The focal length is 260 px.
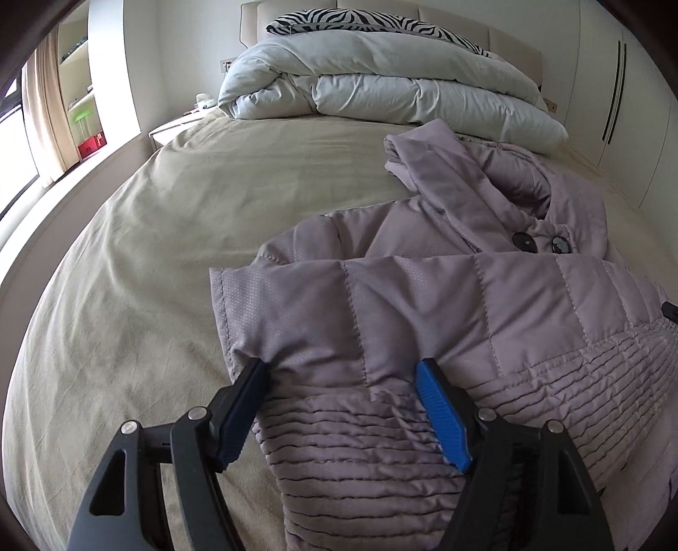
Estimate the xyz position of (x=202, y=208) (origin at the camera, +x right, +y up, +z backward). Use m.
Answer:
(-0.154, 0.094, -0.251)

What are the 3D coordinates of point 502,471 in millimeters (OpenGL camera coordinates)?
(43, -47, -46)

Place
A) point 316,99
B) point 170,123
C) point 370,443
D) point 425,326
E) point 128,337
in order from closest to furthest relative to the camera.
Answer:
point 370,443 < point 425,326 < point 128,337 < point 316,99 < point 170,123

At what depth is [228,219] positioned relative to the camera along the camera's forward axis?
236 mm

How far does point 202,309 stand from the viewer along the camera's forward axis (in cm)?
16.6

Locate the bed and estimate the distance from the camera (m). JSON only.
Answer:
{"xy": [127, 254], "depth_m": 0.200}

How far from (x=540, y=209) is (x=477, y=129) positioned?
0.451 m

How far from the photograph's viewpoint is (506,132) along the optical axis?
486mm

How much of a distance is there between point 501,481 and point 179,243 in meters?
0.276

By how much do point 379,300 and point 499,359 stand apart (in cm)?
7.4

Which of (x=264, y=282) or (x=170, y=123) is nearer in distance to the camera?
(x=264, y=282)

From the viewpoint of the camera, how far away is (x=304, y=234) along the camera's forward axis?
0.178 m

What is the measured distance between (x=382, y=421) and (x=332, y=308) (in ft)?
0.194

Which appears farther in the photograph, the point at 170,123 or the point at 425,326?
the point at 170,123

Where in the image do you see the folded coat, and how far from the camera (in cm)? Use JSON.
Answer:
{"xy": [465, 297], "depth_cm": 12.9}

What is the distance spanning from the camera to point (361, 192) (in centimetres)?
27.2

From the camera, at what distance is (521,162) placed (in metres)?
0.217

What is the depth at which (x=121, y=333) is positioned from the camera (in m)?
0.146

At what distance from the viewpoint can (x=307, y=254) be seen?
16.7 cm
